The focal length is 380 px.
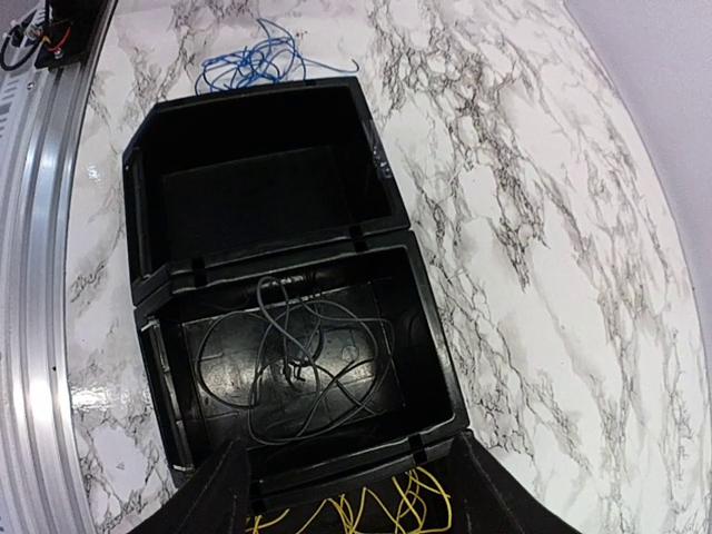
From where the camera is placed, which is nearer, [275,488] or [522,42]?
[275,488]

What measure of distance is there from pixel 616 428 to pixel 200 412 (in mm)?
386

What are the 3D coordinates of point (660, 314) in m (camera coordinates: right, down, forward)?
(0.375, 0.060, 0.350)

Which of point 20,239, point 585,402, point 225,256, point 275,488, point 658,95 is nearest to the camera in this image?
point 275,488

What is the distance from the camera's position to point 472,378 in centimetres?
28.6

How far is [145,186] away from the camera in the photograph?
0.777ft

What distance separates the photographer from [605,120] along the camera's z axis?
422 millimetres

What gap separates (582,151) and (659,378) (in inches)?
11.21

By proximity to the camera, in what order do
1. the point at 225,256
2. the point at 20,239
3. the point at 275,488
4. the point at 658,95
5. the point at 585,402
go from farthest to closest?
the point at 658,95 > the point at 585,402 > the point at 20,239 > the point at 225,256 > the point at 275,488

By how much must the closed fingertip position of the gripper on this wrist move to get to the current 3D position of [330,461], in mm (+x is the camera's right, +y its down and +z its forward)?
(-9, 49, 85)

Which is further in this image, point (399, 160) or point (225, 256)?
point (399, 160)

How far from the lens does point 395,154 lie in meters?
0.33

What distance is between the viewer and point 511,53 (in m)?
0.41

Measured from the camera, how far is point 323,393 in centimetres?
25.8

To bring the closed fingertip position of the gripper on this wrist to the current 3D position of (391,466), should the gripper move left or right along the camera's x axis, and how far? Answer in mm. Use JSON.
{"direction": "right", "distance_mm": 22}

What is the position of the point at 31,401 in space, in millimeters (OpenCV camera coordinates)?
(-245, 106, 214)

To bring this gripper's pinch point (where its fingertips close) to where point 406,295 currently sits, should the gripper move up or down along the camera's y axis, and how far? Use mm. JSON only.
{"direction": "up", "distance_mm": 33}

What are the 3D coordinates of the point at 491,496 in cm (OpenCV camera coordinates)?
(3.0, 4.8, 6.5)

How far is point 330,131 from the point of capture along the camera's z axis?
293mm

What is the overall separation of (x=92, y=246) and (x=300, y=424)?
0.21 meters

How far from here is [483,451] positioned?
8.1cm

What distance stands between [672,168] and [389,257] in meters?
0.51

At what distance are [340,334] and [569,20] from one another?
0.64 metres

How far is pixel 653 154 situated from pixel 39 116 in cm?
78.3

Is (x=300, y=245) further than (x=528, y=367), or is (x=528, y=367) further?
(x=528, y=367)

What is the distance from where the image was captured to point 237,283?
20.0 cm

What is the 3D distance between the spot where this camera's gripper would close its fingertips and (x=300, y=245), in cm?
13.2
